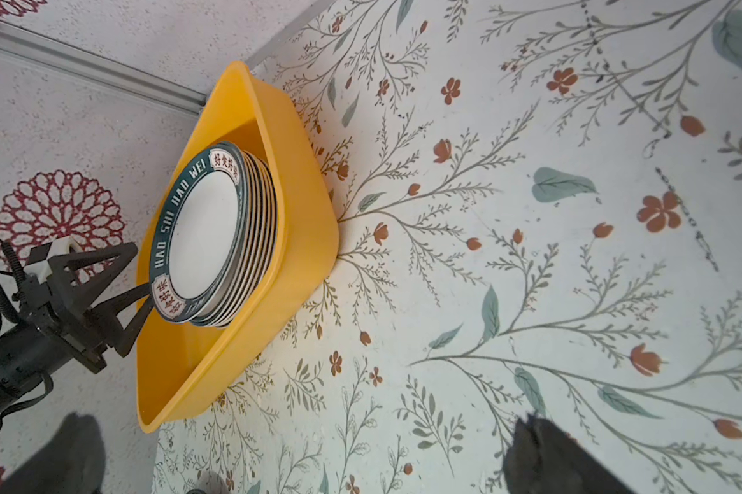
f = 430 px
In order to align with the yellow plastic bin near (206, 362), should the arm translate left or right? Answer in a sentence.
Relative to the gripper, the yellow plastic bin is on the left.
Distance from the jaw tips to the yellow plastic bin along the approach axis? In inches, please. Answer in a sentence.
In the gripper's forward direction, the gap from the tips to the yellow plastic bin measures 8.1 inches.
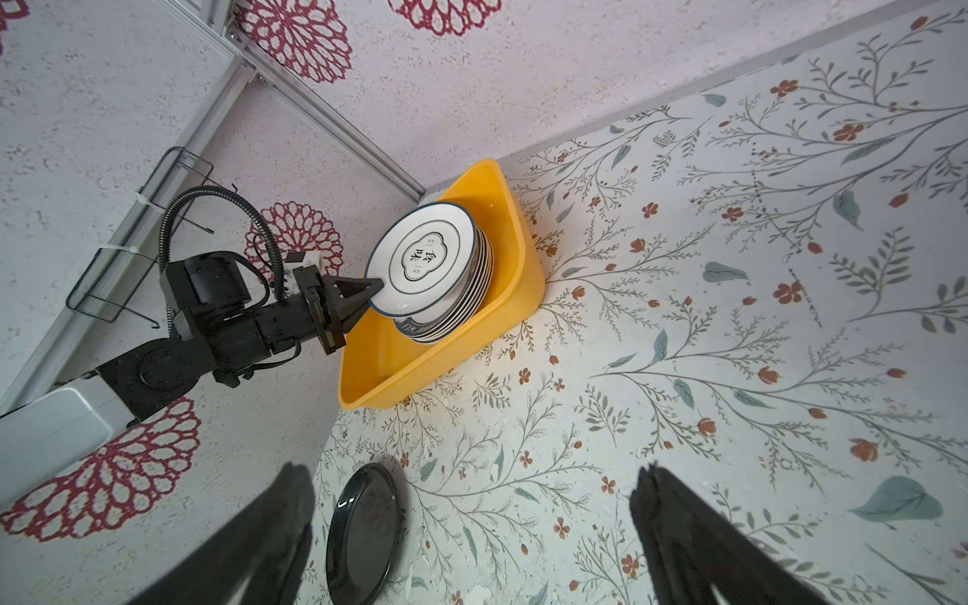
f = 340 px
In order to align with the smaller glossy black plate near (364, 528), should the arm translate left or right? Answer in a sentence.
Relative to the gripper, the smaller glossy black plate is on the left.
Distance from the jaw tips to the smaller glossy black plate along the approach axis? In inches, please. Answer in a sentence.
In the gripper's forward direction, the gap from the tips to the smaller glossy black plate measures 8.0 inches.
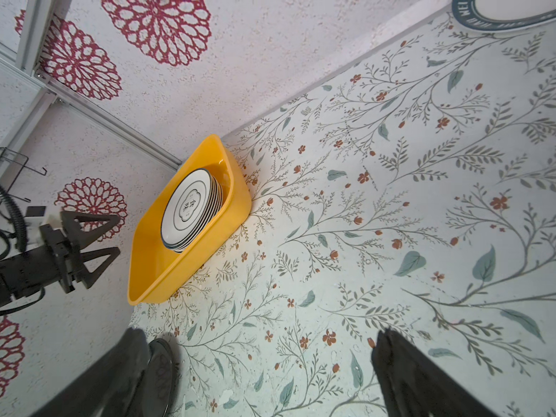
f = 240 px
In order to align with the yellow plastic bin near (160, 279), should the arm translate left or right? Answer in a sentence.
Relative to the gripper, the yellow plastic bin is on the left.
Distance from the jaw tips to the yellow plastic bin along the approach axis? In inches, please. Answer in a sentence.
In the gripper's forward direction, the gap from the tips to the yellow plastic bin measures 11.4 inches.
